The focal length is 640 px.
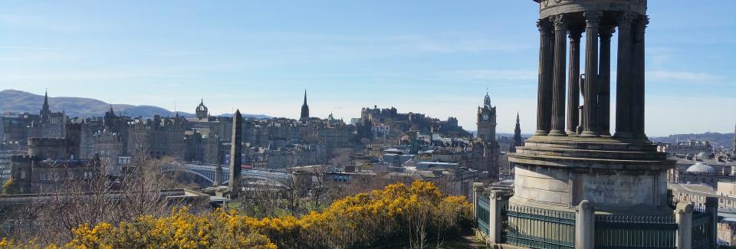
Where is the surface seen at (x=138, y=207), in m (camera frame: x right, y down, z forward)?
(-7.32, 2.64, 20.36)

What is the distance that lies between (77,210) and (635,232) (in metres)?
14.6

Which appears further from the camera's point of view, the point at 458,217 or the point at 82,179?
the point at 82,179

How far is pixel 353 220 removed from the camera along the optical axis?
18375mm

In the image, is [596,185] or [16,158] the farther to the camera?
[16,158]

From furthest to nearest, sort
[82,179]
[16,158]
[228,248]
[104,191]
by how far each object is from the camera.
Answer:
[16,158] → [82,179] → [104,191] → [228,248]

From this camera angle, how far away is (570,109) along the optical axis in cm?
1884

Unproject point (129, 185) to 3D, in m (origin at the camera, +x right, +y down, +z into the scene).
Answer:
(-9.83, 2.53, 26.36)

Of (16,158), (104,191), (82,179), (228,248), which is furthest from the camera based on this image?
(16,158)

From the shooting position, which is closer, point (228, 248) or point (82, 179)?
point (228, 248)

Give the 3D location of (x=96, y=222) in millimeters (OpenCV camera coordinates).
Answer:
(-8556, 3098, 20156)

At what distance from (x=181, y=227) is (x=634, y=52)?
13.7 metres

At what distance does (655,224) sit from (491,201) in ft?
14.2

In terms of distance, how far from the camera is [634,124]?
60.7 ft

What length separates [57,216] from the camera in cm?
2688

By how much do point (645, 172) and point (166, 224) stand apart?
1216cm

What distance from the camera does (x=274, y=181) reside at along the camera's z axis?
240 feet

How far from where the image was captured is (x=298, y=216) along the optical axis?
3859 centimetres

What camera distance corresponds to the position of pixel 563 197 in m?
17.3

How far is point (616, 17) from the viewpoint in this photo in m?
18.3

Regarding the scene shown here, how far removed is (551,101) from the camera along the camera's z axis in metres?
19.6

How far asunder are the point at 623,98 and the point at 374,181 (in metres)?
51.8

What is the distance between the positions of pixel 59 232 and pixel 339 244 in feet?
32.9
